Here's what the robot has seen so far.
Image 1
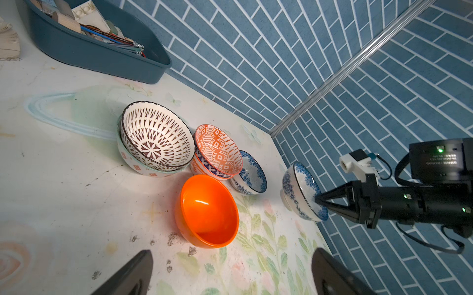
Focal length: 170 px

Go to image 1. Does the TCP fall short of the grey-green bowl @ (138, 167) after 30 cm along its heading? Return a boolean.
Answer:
False
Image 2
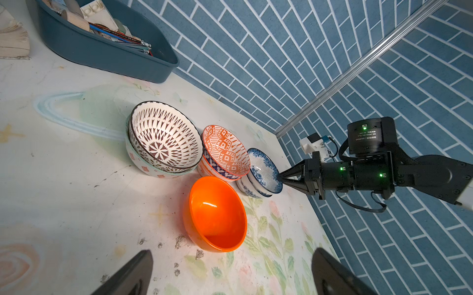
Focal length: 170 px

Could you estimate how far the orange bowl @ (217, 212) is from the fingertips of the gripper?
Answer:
21 cm.
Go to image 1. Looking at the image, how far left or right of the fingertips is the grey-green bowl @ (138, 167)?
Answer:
Left by 13 cm.
